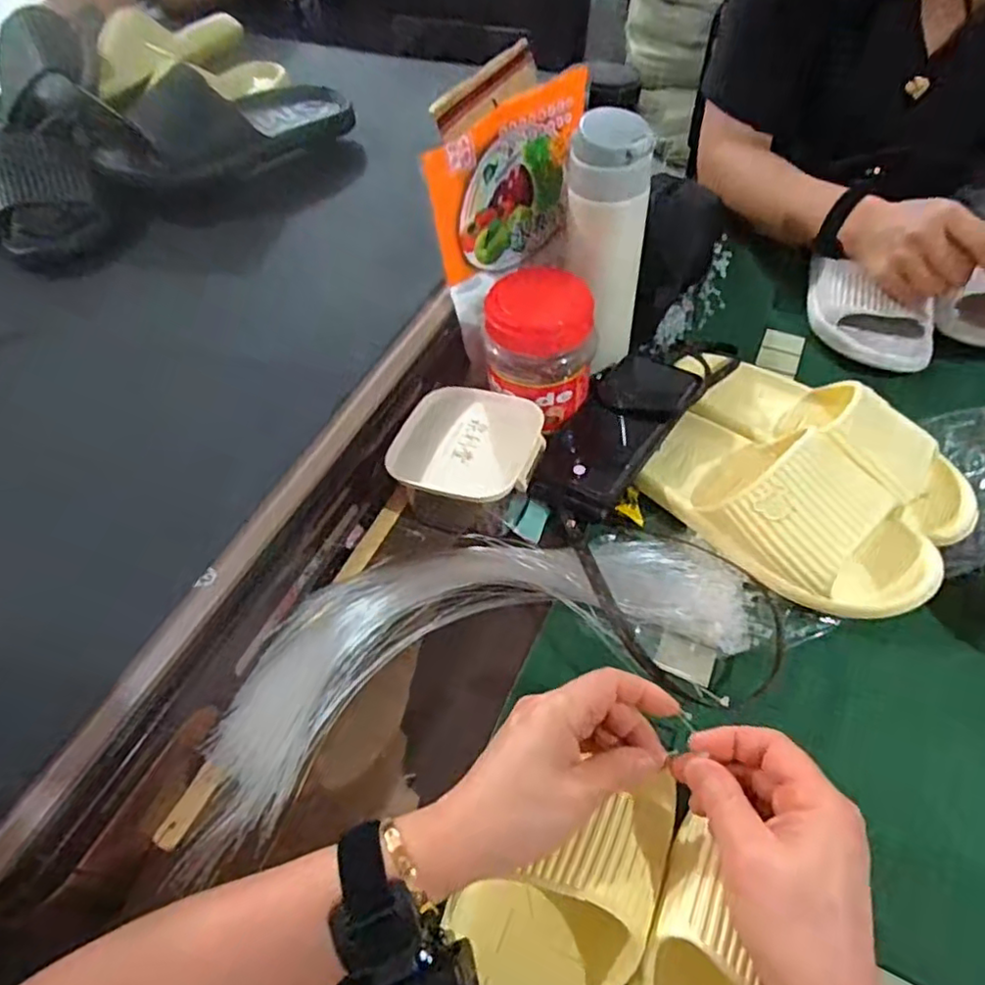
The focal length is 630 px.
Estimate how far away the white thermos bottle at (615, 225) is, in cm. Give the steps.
Edge pixels: (622, 109), (593, 374)
True size across the line of sight ≈ 22.4 cm
Size in the image = √((622 − 593)² + (374 − 109)²) = 267 px
Distance from the camera = focal length × true size / size in the image = 630 × 22.4 / 267 = 52.9 cm
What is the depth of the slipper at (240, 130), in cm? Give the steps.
Edge pixels: (91, 153), (352, 104)
True size across the line of sight ≈ 28.1 cm
Size in the image = √((352 − 91)² + (153 − 104)²) = 266 px
Distance from the camera = focal length × true size / size in the image = 630 × 28.1 / 266 = 66.6 cm
